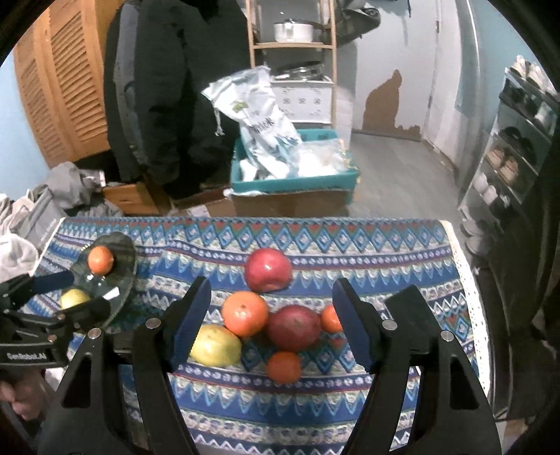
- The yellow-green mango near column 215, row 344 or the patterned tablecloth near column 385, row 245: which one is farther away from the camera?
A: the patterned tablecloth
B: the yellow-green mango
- A
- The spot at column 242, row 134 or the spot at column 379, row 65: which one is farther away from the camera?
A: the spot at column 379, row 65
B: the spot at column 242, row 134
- A
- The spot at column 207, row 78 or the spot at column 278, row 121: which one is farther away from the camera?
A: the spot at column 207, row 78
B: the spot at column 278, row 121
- B
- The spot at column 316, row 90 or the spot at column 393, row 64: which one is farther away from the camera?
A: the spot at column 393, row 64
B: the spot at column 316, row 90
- A
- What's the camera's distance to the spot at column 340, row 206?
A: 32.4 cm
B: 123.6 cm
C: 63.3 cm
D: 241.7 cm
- C
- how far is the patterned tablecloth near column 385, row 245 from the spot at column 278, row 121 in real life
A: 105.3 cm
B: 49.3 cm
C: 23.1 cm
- B
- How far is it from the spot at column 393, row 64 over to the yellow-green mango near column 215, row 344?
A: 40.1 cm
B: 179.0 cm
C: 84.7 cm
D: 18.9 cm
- B
